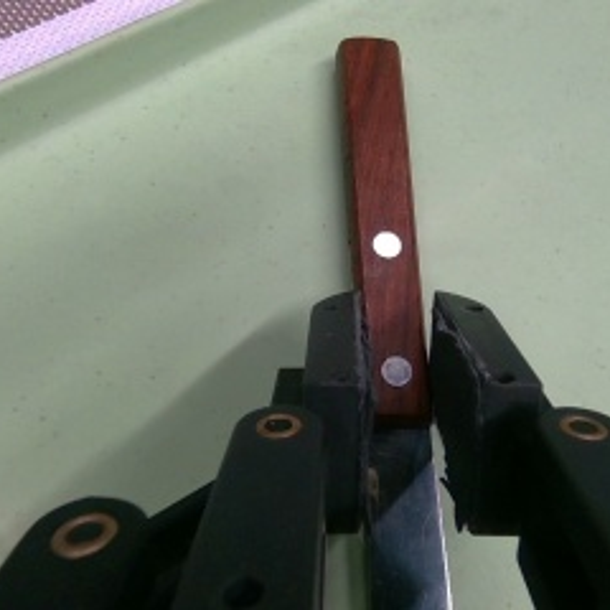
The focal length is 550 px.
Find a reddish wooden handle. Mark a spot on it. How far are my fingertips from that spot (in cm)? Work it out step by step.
Where the fingertips would meet: pixel (395, 342), depth ≈ 11.4 cm
Reddish wooden handle: pixel (369, 57), depth ≈ 12.9 cm
Ahead = object depth - fingertip depth = 12.9 - 11.4 = 1.5 cm
Right of the fingertips ≈ -0.5 cm
Down from the fingertips ≈ -6.6 cm
Straight-line distance = √(ahead² + right² + down²) = √(1.5² + (-0.5)² + (-6.6)²) = 6.8 cm
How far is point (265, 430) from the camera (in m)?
0.07
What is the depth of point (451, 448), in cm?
8.4
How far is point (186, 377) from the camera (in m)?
0.11
